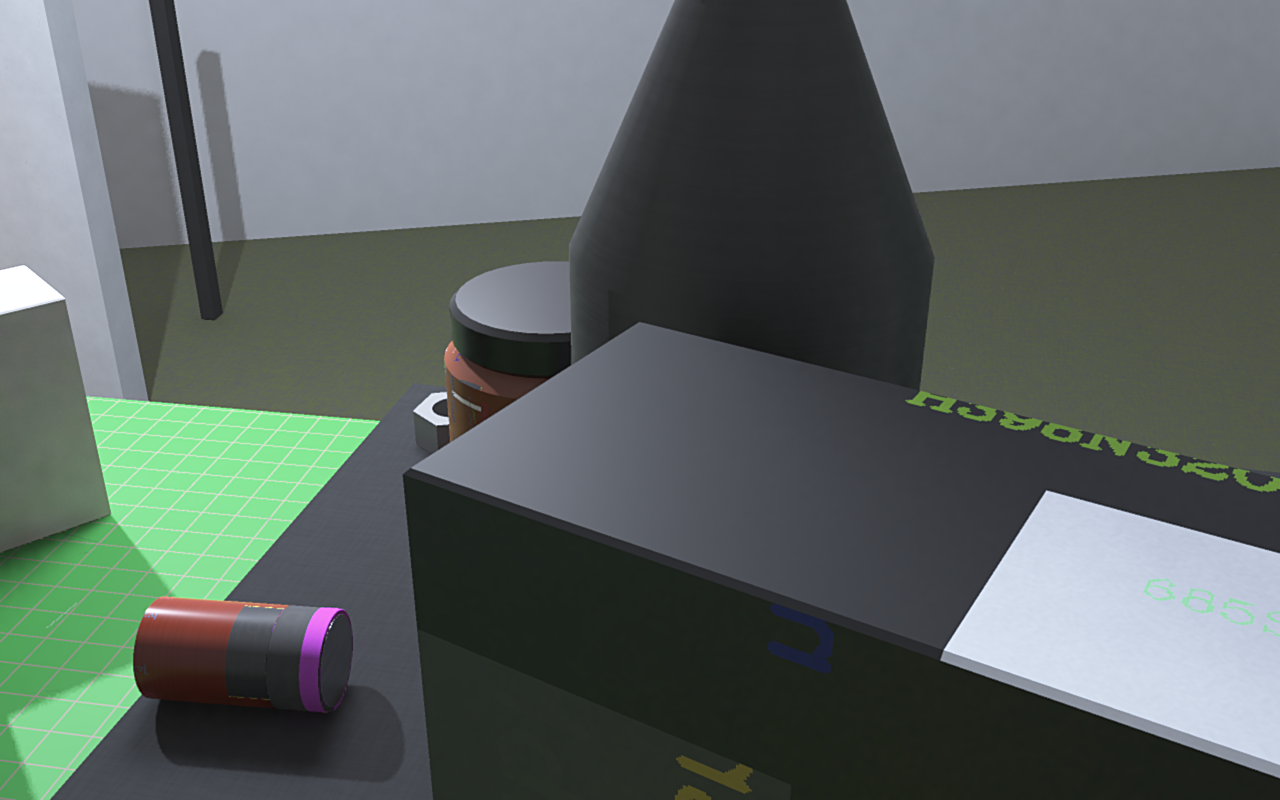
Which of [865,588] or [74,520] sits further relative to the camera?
[74,520]

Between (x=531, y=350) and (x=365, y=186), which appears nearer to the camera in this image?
(x=531, y=350)

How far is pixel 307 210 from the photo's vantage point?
11.641ft

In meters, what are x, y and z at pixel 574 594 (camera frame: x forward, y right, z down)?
(0.156, -0.008, 0.024)

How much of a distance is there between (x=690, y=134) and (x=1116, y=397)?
2638 millimetres

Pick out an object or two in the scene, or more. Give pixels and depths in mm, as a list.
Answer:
- battery [243,654]: 397 mm

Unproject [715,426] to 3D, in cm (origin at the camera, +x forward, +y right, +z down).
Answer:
(17.5, 1.0, 0.4)

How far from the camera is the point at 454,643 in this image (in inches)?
6.81

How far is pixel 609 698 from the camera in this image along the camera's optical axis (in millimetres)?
160

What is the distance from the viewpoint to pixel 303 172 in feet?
11.482

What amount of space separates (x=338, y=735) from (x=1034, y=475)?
0.297m

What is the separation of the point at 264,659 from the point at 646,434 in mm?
264

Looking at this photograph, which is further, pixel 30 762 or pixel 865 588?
pixel 30 762

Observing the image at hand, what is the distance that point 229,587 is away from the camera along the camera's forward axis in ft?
1.563

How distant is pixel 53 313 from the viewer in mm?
478

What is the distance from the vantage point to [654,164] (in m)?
0.239

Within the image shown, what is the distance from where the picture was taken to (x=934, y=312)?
10.132ft
